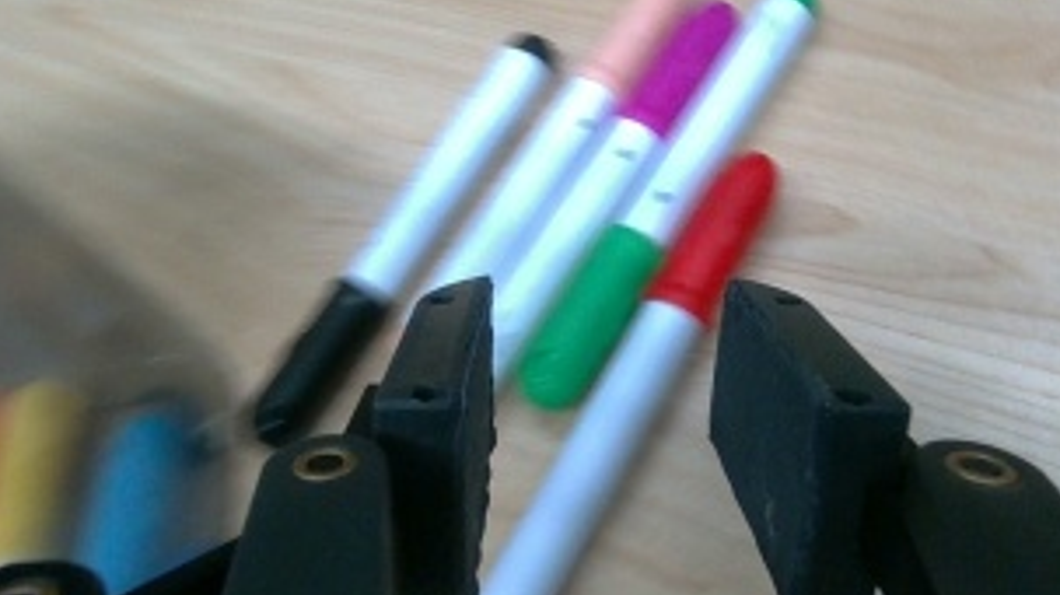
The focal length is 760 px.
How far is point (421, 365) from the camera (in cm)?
8.4
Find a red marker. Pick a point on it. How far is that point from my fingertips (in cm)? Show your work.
Where the fingertips would meet: pixel (590, 355), depth ≈ 11.2 cm
Red marker: pixel (561, 523), depth ≈ 16.0 cm
Forward = object depth − fingertip depth = 16.0 − 11.2 = 4.8 cm
Right of the fingertips ≈ -0.2 cm
Down from the fingertips ≈ 3.8 cm
Total distance = √(forward² + right² + down²) = √(4.8² + (-0.2)² + 3.8²) = 6.1 cm
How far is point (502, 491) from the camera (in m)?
0.18
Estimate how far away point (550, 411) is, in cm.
17.4
